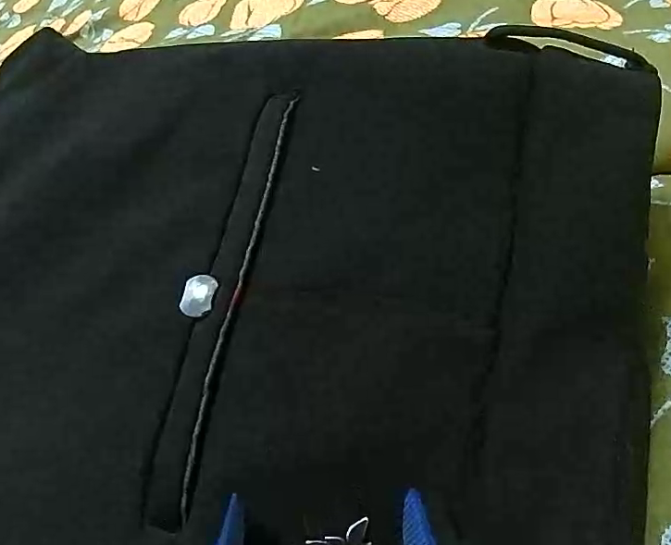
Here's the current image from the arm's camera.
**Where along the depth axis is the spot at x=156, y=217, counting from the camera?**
approx. 6.4 in

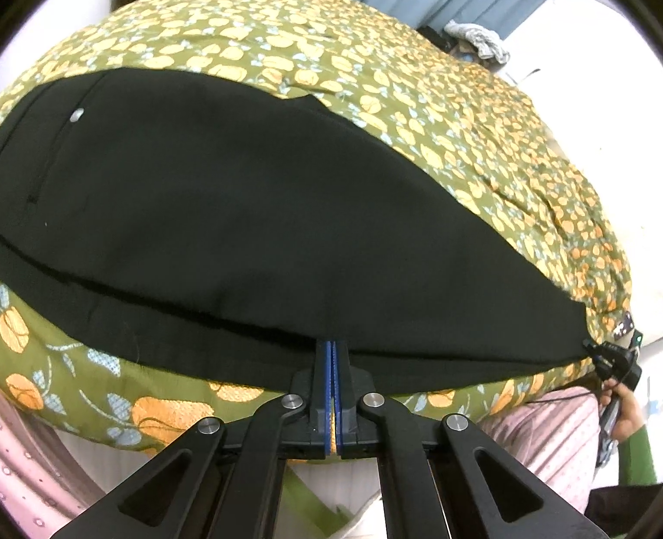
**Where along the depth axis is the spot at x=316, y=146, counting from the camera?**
approx. 7.2 in

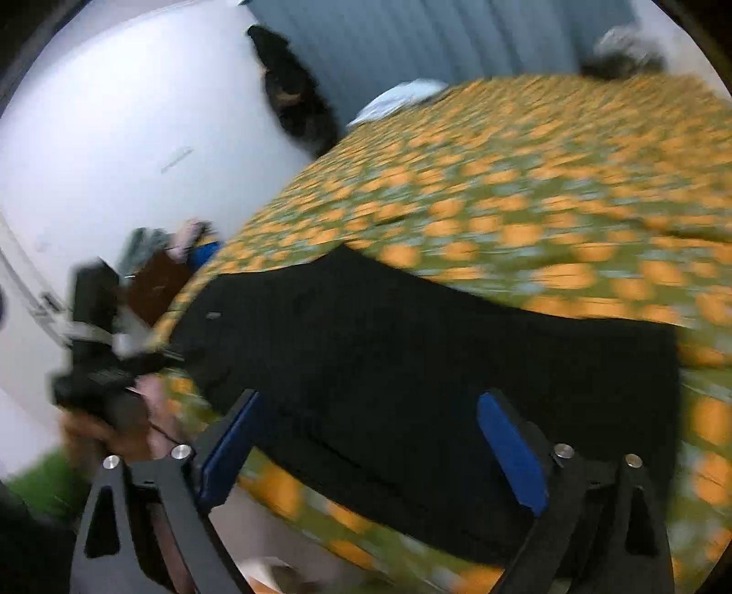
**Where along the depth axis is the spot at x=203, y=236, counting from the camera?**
approx. 60.7 in

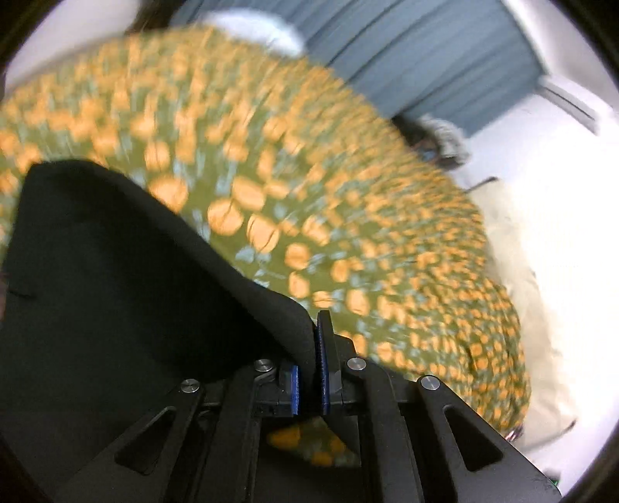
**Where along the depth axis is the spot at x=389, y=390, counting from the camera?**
approx. 2.5 in

